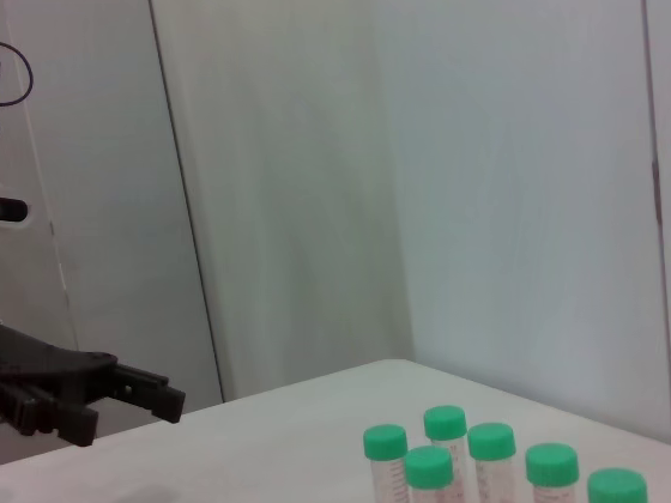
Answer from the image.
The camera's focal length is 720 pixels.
Need the closer of the spot at pixel (134, 346) and the spot at pixel (611, 442) to the camera. The spot at pixel (611, 442) is the nearer one.
How far from the camera would you say the spot at pixel (296, 419) is? Close to 0.8m.
Quick one: depth of the spot at pixel (108, 40)? Around 1.9m.
Work out whether the spot at pixel (76, 141) or the spot at pixel (243, 255) is the more distant one. Probably the spot at pixel (76, 141).
Compute the depth of the spot at pixel (70, 49) in camera coordinates. About 1.9m.
How far is the spot at pixel (70, 49) from the spot at pixel (296, 419)? Straight line: 1.5m.
How far are the spot at pixel (611, 442) and the spot at pixel (134, 346) from each other? I'd say 1.6m.
